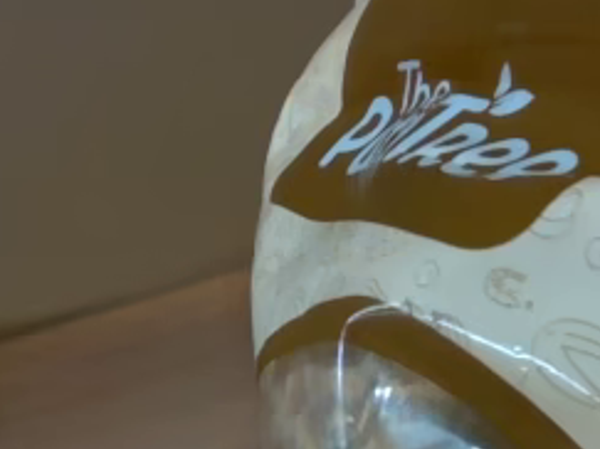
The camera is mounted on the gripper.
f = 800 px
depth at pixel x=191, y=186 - 66 centimetres.
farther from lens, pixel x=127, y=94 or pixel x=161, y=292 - Pixel x=161, y=292.
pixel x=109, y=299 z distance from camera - 78 centimetres.
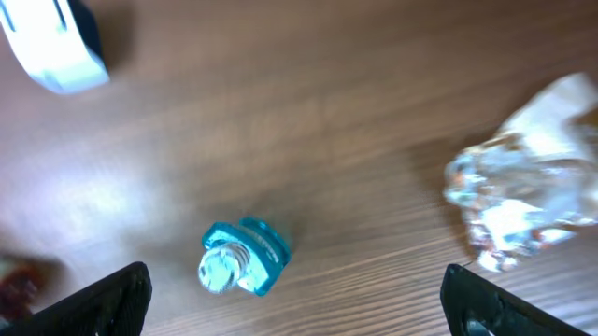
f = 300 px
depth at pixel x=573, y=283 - 35 centimetres.
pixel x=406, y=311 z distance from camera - 36 centimetres.
